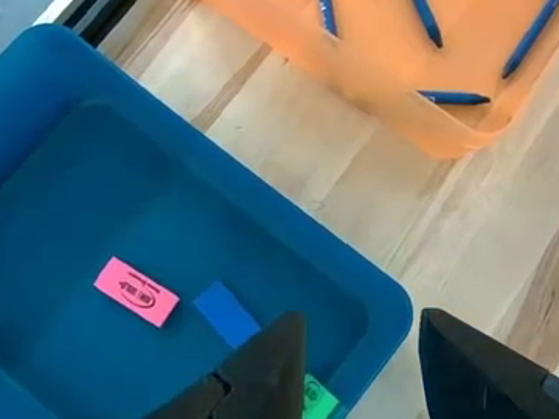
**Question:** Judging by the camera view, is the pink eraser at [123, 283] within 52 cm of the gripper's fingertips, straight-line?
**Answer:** yes

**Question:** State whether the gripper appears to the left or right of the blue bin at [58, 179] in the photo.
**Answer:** right

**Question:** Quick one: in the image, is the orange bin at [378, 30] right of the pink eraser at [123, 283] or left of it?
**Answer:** right

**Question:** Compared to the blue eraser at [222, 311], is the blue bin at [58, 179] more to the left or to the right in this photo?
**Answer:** left

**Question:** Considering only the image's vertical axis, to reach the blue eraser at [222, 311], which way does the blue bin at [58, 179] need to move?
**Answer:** down

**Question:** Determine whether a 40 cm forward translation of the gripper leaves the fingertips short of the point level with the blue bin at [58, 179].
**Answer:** no

